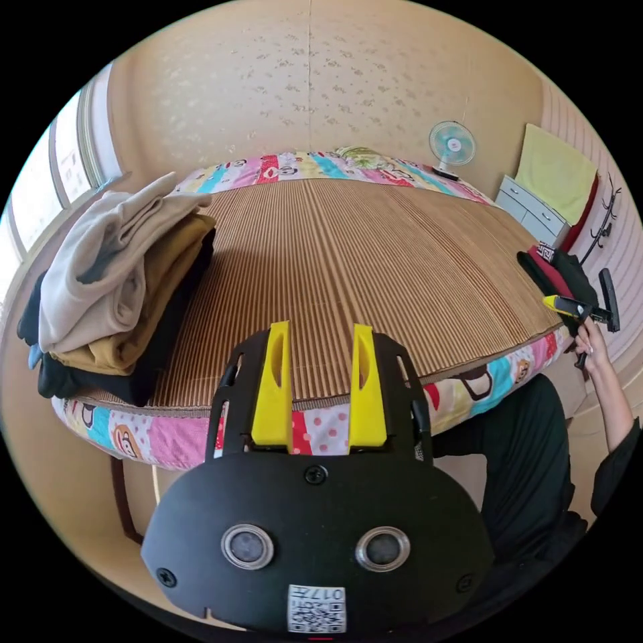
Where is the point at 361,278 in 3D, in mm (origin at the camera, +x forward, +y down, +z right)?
(368, -101, 74)

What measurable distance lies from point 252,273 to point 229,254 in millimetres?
109

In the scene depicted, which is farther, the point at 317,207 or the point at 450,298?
the point at 317,207

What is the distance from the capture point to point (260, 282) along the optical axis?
1.152 ft

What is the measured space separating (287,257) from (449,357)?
373mm

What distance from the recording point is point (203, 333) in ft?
0.944

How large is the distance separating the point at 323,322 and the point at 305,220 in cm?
35.0

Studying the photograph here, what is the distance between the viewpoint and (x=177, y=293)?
0.265 m

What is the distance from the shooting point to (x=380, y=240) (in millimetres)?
446

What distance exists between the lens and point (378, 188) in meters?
0.695

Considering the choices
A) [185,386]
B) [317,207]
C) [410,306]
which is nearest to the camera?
[185,386]

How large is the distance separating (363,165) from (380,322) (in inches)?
49.22

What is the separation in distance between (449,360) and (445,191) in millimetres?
1160

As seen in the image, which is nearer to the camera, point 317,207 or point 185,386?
point 185,386

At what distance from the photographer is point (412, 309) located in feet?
1.080

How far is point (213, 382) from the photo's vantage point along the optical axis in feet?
0.796

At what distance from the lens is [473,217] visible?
2.139ft

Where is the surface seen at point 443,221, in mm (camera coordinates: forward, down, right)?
(569, -408, 455)

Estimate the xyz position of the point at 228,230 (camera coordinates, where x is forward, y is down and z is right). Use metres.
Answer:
(0.466, -0.287, -0.283)

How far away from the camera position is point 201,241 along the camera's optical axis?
0.276 meters

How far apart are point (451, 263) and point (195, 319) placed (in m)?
0.609

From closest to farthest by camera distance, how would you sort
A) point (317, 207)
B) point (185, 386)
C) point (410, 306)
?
point (185, 386) < point (410, 306) < point (317, 207)

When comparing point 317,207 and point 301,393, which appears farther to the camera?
point 317,207
